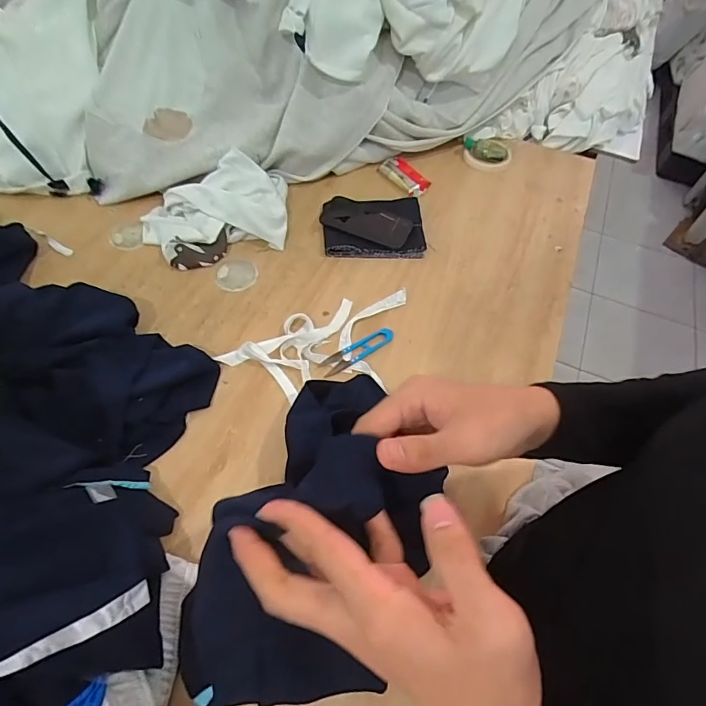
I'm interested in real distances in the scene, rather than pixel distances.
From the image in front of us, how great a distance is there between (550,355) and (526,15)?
0.69 meters

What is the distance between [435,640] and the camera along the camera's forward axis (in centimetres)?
21.0

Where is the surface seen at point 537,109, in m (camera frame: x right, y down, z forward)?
(0.386, -0.509, 0.932)

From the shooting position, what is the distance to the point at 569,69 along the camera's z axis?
36.33 inches

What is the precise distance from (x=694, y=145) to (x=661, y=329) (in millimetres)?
1066

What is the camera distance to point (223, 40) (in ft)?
2.45

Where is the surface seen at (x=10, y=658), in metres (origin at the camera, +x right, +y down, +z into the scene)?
(-0.232, 0.207, 0.302)

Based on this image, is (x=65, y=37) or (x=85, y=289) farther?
(x=65, y=37)

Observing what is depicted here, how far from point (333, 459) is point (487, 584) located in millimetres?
120

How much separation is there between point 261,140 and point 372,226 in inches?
10.04

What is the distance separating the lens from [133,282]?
70.2 centimetres

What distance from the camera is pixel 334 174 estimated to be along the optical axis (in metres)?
0.86

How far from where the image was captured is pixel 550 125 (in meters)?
0.94

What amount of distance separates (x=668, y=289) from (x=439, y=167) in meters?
1.59

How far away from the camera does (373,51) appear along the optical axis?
0.79 m

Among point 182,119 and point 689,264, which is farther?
point 689,264

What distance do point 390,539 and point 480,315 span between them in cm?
48.3

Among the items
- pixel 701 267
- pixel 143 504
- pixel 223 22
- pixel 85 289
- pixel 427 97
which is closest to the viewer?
pixel 143 504

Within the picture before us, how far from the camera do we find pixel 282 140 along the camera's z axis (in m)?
0.76

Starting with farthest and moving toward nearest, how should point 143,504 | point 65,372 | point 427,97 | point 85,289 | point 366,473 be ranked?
point 427,97, point 85,289, point 65,372, point 143,504, point 366,473

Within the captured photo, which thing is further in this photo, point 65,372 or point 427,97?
point 427,97

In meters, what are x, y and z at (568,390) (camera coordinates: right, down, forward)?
(0.173, 0.030, 0.358)

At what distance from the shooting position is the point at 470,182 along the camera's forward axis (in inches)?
34.35
